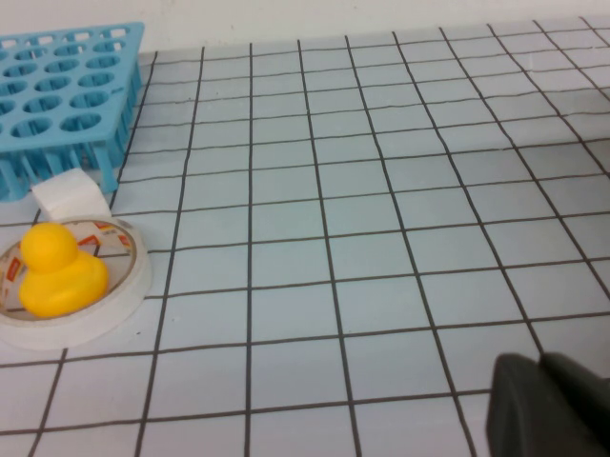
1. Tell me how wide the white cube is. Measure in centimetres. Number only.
3.6
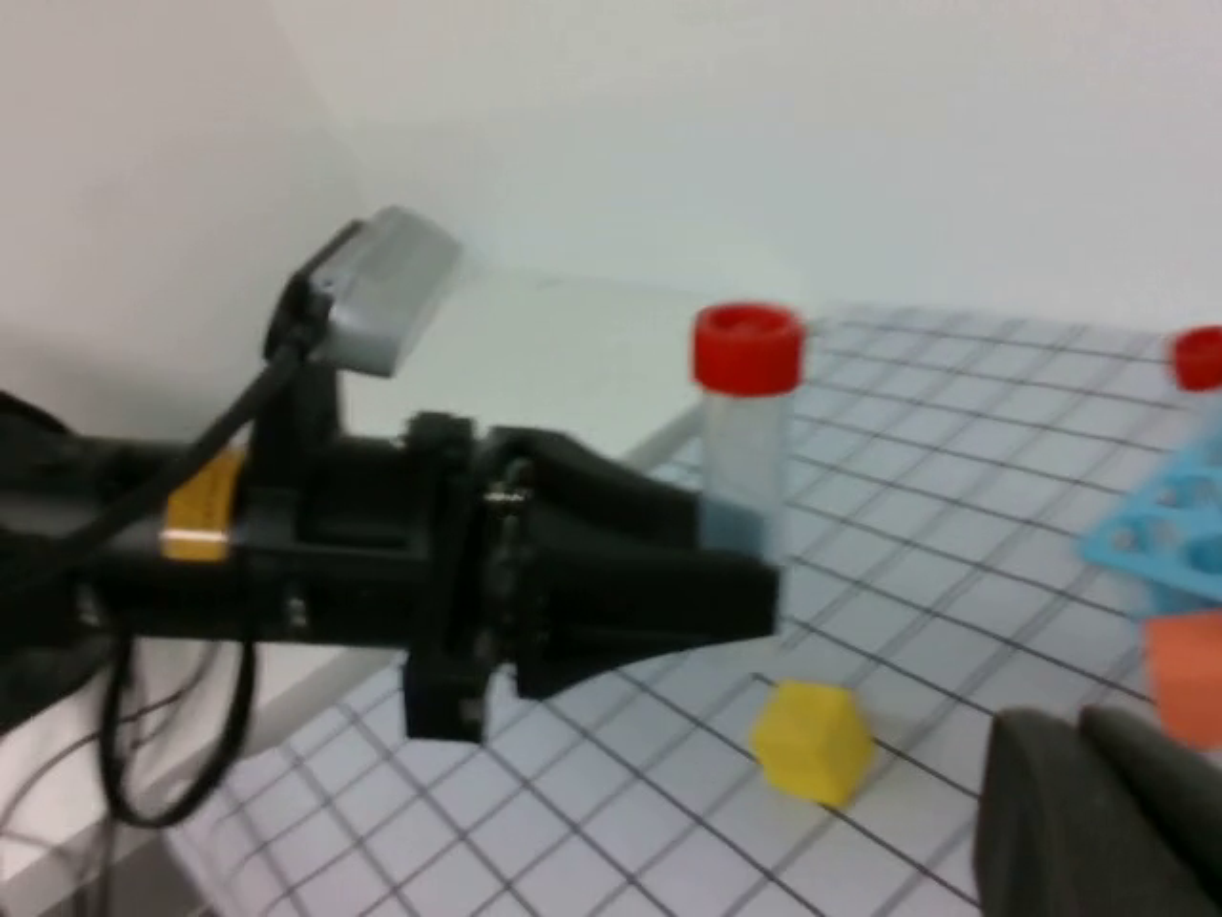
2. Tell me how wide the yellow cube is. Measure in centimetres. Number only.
5.1
